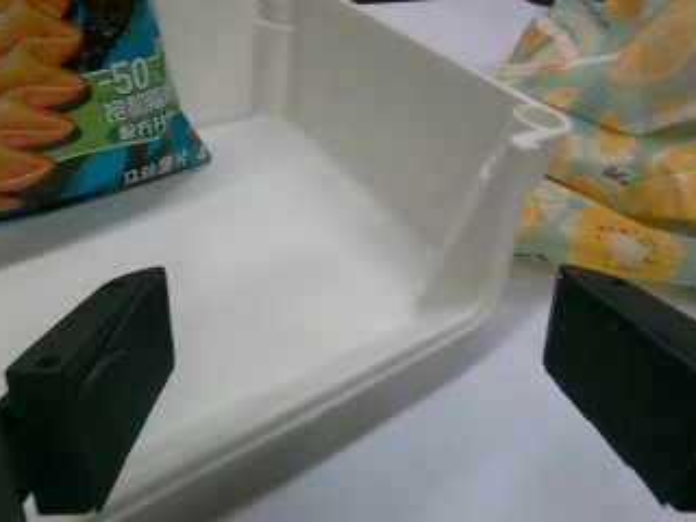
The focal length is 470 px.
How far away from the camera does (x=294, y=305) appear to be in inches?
7.51

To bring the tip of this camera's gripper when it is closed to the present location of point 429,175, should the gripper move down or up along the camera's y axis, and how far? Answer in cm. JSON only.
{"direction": "up", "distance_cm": 4.6}

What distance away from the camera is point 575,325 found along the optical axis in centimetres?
9.3

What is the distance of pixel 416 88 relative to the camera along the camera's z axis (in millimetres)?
206

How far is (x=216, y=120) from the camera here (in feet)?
0.92

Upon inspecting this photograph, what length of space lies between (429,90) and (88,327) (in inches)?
6.79

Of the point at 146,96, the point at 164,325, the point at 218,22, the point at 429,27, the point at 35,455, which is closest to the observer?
the point at 35,455

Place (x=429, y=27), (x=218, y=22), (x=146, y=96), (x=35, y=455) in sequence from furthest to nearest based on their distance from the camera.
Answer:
1. (x=429, y=27)
2. (x=218, y=22)
3. (x=146, y=96)
4. (x=35, y=455)

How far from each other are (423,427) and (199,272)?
107 mm

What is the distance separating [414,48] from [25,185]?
16.6cm

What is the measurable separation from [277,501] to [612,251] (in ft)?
0.54

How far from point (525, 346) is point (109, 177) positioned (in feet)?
0.62

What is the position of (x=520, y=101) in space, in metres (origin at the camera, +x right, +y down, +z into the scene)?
(0.061, -0.057, 0.171)

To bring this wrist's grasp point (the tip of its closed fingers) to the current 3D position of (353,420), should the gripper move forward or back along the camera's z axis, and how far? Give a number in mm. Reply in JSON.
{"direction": "forward", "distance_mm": 47}

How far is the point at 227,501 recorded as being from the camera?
135 mm

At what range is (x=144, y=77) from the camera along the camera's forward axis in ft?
0.60

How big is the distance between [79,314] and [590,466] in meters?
0.17

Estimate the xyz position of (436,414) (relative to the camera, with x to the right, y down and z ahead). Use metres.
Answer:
(0.031, 0.054, 0.169)

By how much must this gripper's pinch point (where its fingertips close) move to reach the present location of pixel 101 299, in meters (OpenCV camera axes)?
(-0.043, -0.001, -0.036)

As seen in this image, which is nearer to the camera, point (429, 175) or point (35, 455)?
point (35, 455)

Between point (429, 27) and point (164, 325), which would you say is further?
point (429, 27)

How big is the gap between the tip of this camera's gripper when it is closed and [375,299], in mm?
87

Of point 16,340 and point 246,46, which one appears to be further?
point 246,46

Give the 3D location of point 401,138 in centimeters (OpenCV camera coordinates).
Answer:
(2.4, -5.7, 22.0)

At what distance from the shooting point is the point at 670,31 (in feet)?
0.77

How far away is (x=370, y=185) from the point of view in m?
0.24

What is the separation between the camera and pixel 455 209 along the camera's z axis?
207 mm
